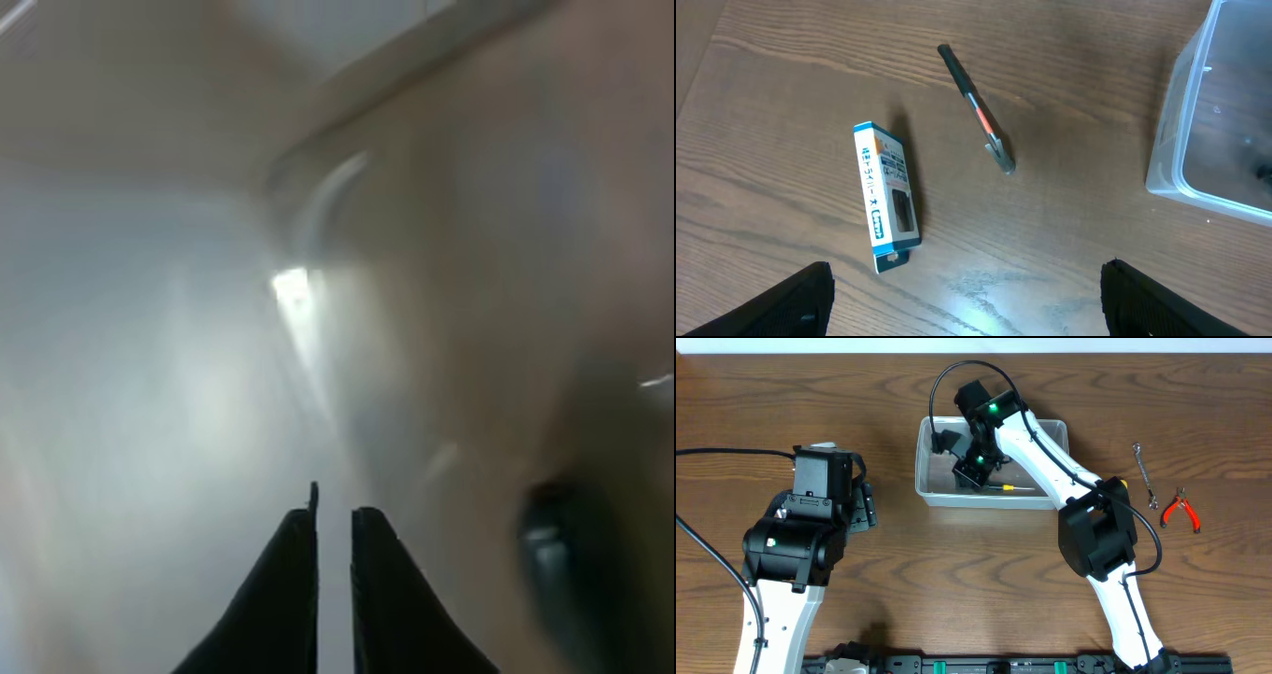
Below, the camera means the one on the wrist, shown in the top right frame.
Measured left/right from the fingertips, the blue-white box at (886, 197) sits 8.7 centimeters left.
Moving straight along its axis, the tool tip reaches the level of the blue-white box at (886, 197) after 18.0 centimeters.
